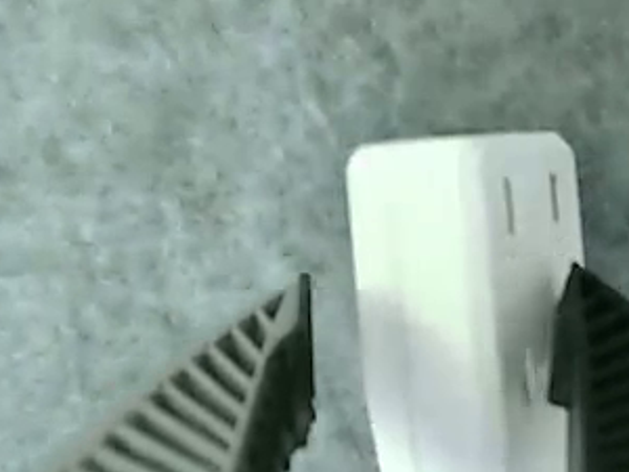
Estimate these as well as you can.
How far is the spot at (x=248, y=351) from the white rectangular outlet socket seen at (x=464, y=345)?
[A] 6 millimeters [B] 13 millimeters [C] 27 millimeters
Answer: [C] 27 millimeters
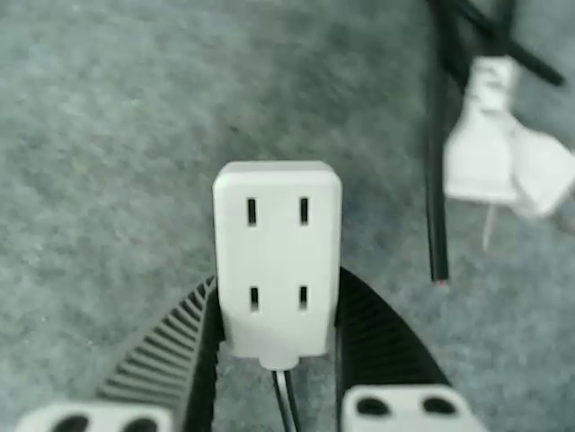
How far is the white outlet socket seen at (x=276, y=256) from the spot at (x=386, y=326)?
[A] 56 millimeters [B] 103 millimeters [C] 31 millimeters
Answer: [C] 31 millimeters
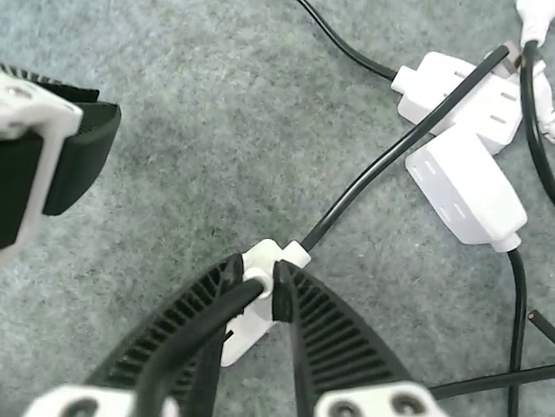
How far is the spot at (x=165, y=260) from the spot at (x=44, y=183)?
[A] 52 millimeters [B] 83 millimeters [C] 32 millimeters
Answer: [B] 83 millimeters
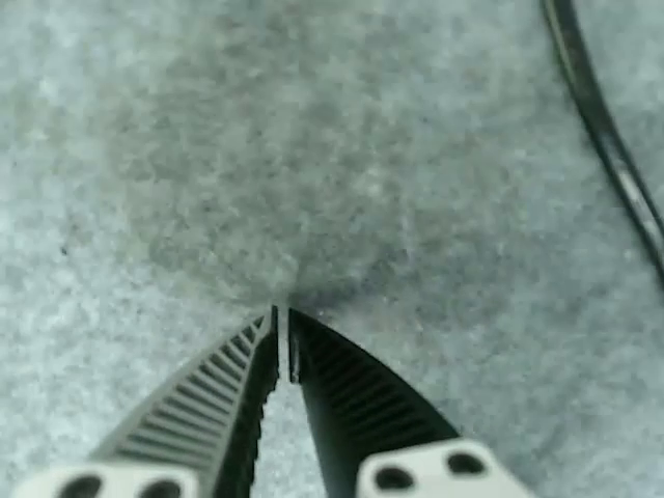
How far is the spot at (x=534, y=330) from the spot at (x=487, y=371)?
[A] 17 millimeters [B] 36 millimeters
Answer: [A] 17 millimeters
